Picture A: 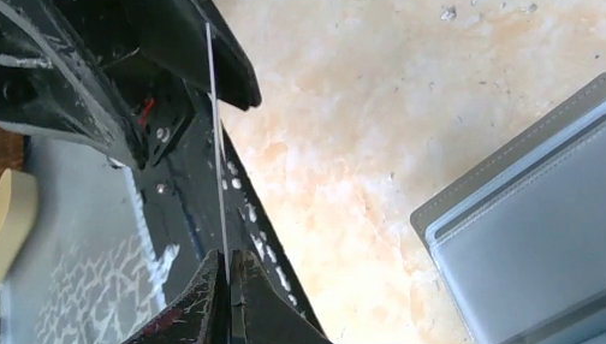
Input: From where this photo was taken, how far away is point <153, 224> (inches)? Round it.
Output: 18
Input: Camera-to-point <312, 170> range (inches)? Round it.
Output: 13
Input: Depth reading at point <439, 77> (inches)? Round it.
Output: 11
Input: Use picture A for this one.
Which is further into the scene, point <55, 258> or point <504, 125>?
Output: point <55, 258>
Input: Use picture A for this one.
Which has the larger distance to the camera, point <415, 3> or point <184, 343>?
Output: point <415, 3>
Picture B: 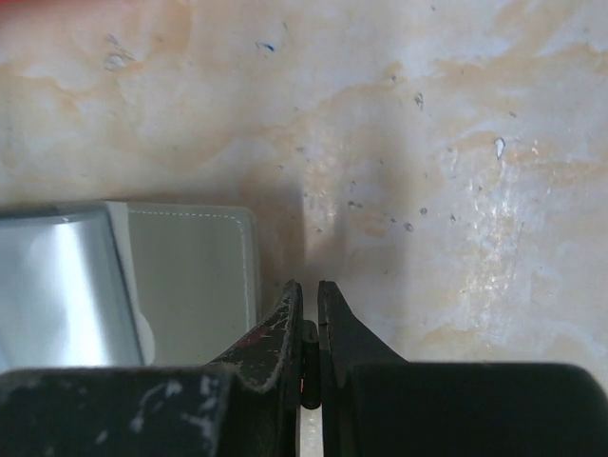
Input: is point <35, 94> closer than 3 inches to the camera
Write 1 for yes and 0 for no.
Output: 0
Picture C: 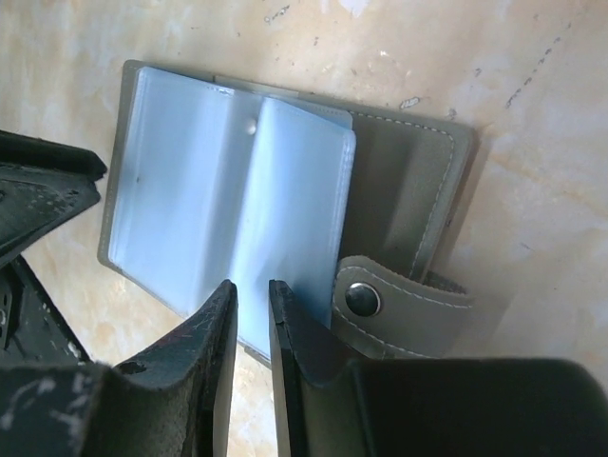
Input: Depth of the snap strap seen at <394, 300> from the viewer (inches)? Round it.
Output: 4
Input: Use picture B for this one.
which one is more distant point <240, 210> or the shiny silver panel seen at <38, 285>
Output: shiny silver panel seen at <38, 285>
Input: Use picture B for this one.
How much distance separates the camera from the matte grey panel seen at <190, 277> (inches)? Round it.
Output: 7
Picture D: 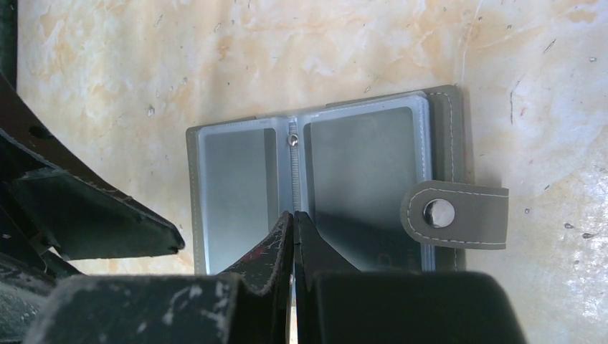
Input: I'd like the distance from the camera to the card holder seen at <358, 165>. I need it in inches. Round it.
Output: 5
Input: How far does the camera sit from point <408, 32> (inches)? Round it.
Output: 5
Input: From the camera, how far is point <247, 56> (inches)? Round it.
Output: 7
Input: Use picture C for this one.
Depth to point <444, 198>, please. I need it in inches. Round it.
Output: 5
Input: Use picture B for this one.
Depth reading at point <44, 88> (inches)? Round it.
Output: 6
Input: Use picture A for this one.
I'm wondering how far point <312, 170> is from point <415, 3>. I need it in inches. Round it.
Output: 4
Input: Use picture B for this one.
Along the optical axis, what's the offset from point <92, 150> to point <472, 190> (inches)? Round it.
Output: -1
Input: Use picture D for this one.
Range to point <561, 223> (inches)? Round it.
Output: 4
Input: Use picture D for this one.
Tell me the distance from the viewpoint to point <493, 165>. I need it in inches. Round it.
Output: 5
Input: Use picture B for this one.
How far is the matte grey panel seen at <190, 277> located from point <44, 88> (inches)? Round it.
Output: 4
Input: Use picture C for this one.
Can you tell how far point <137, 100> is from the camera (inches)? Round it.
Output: 8
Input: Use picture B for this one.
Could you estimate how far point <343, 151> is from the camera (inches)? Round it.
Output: 6
